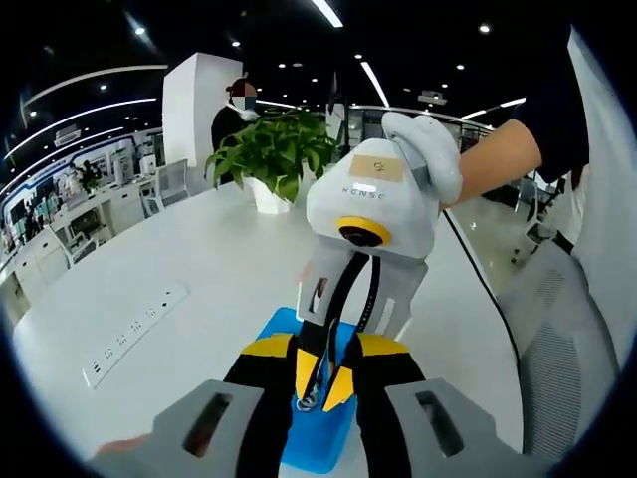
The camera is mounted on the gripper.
How far back from the lens is the spot at pixel (441, 267)? In mm, please. No need to be exact. Digits only.
405
Please report how much more distance separates the camera from the spot at pixel (276, 206) than from the spot at pixel (210, 332). In mm, please. No need to be exact. Digits only.
396
Tell me the distance from the viewpoint to the spot at pixel (318, 207). In mm, please. No need to be exact. Digits only.
100
What's the distance to the spot at pixel (171, 136) from the camera position? In mm, please. No need to be exact. Digits only.
2412
Distance from the spot at pixel (441, 267) to the spot at pixel (318, 207)? In mm, please. No need to be exact. Digits only.
408
